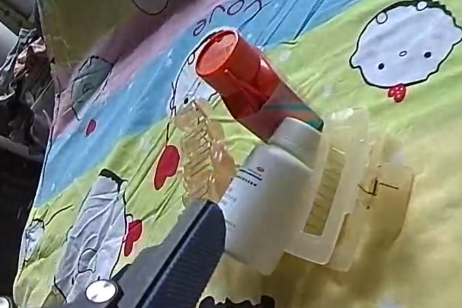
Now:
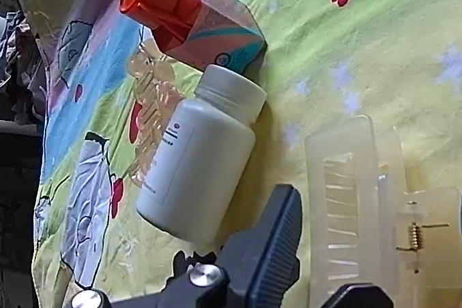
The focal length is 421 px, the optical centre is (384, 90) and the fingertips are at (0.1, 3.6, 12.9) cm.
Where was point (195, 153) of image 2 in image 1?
[280, 195]
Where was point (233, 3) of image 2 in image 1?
[292, 81]
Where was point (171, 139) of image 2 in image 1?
[254, 180]
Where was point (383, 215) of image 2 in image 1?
[429, 279]
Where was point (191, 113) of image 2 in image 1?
[276, 161]
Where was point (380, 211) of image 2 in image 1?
[426, 275]
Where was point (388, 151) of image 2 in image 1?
[435, 227]
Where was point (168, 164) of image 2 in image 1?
[251, 201]
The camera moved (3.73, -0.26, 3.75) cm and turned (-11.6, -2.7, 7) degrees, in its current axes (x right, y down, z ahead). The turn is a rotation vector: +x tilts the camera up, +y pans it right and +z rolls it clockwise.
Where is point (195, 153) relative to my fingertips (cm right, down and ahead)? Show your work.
Same point in image 1: (280, 195)
Lens distortion: too large to triangulate
Depth ≈ 17.3 cm
Right of the camera ≈ -8.5 cm
Down from the camera ≈ 2.8 cm
Offset = (right, down, depth) − fingertips = (-8.5, 2.8, 17.3) − (0.1, 3.6, 12.9) = (-8.6, -0.8, 4.4) cm
Between the fingers? no
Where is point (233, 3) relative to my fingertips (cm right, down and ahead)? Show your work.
Same point in image 1: (292, 81)
Lens distortion: too large to triangulate
Depth ≈ 23.6 cm
Right of the camera ≈ -9.0 cm
Down from the camera ≈ -5.2 cm
Offset = (right, down, depth) − fingertips = (-9.0, -5.2, 23.6) − (0.1, 3.6, 12.9) = (-9.1, -8.8, 10.7) cm
Between the fingers? no
